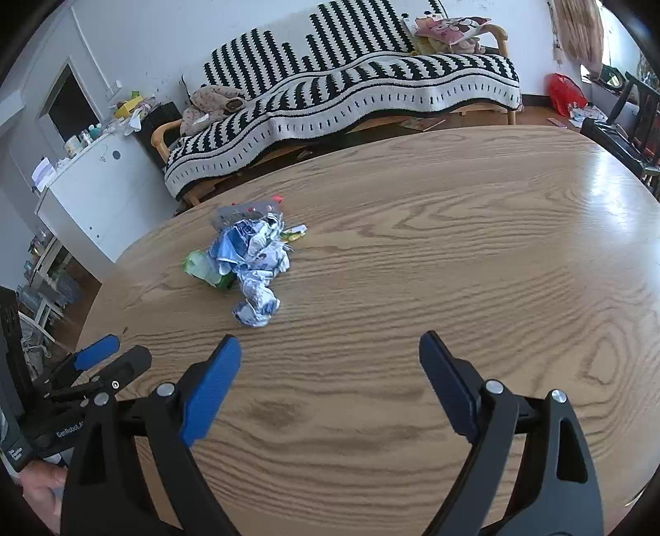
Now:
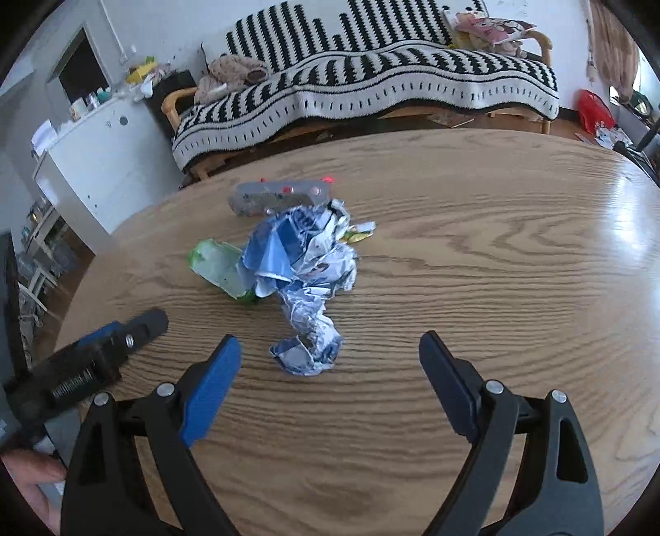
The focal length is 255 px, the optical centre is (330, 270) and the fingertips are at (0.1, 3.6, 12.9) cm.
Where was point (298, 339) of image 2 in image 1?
[247, 301]
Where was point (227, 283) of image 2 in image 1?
[209, 277]
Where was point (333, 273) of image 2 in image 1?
[271, 260]
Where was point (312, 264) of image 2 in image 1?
[255, 255]
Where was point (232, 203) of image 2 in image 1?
[213, 223]
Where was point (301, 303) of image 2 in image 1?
[250, 280]
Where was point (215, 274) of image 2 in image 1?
[203, 274]
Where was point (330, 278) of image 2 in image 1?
[270, 264]
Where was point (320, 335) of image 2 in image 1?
[259, 296]
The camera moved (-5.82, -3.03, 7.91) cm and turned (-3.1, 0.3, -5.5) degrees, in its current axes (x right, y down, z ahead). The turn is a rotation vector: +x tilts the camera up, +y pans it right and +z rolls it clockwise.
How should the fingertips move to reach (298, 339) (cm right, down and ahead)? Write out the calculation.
In image 1: (247, 301)
Lens distortion: small
Without the rotation = (247, 301) rotated by (3.1, -0.3, 5.5) degrees = (244, 279)
Parallax in y = 279 - 339 = -60 px
Pixels from centre = 279 - 270 = 9 px
Depth = (focal length * move down - pixels from centre * move ahead) / parallax = (255 * (-3.03) - 9 * 7.91) / (-60) = (-772.65 - 71.19) / (-60) = -843.84 / (-60) = 14.1 cm
Right of the camera = (x - centre x) * depth / focal length = (298 - 330) * 14.1 / 255 = -1.8 cm
Down from the camera = (y - centre y) * depth / focal length = (339 - 270) * 14.1 / 255 = 3.8 cm
From the fingertips = (right, down, depth) - fingertips = (-1.8, 3.8, 14.1) - (0.1, 3.6, 12.9) = (-1.9, 0.2, 1.2) cm
Is that point where the fingertips would close? maybe
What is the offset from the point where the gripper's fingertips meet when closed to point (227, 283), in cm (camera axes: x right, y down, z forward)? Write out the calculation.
In image 1: (209, 277)
Lens distortion: small
Without the rotation = (209, 277) rotated by (3.1, -0.3, 5.5) degrees = (208, 251)
Parallax in y = 251 - 283 = -32 px
Pixels from centre = 251 - 270 = -19 px
Depth = (focal length * move down - pixels from centre * move ahead) / parallax = (255 * (-3.03) - (-19) * 7.91) / (-32) = (-772.65 - (-150.29)) / (-32) = -622.36 / (-32) = 19.4 cm
Right of the camera ~ -8.4 cm
Down from the camera ~ 1.1 cm
From the fingertips = (right, down, depth) - fingertips = (-8.4, 1.1, 19.4) - (0.1, 3.6, 12.9) = (-8.5, -2.5, 6.5) cm
Is that point where the fingertips would close? no
